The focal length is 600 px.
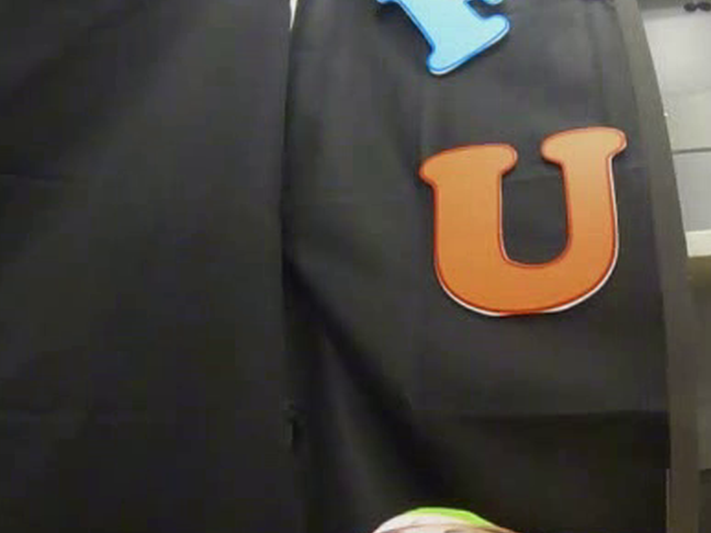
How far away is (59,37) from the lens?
74.2 centimetres

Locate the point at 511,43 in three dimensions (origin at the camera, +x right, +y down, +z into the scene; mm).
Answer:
(238, -420, 875)

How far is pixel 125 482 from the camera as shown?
28.37 inches

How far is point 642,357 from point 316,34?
86.2 cm

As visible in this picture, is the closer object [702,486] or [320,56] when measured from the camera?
[702,486]

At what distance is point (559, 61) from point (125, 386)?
828 mm

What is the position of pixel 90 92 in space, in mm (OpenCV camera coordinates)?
(-401, -293, 781)

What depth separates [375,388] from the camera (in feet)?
2.79

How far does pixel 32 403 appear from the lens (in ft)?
2.24

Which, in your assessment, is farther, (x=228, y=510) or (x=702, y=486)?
(x=228, y=510)

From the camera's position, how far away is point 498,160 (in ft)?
2.67

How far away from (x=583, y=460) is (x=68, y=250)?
0.75 metres

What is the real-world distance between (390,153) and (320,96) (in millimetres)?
199

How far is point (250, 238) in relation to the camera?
35.44 inches

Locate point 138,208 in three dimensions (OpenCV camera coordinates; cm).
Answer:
(-31.4, -9.7, 80.7)

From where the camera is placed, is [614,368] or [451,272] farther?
[451,272]

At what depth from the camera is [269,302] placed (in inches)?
35.35

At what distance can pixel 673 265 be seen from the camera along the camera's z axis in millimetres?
268

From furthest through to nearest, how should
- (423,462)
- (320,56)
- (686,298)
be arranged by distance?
(320,56) → (423,462) → (686,298)

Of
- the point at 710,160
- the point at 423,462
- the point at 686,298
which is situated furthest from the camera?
the point at 423,462

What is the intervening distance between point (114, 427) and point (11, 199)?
0.38 meters

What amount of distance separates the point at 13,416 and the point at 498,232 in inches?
28.39

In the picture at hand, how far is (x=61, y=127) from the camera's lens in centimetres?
75.2
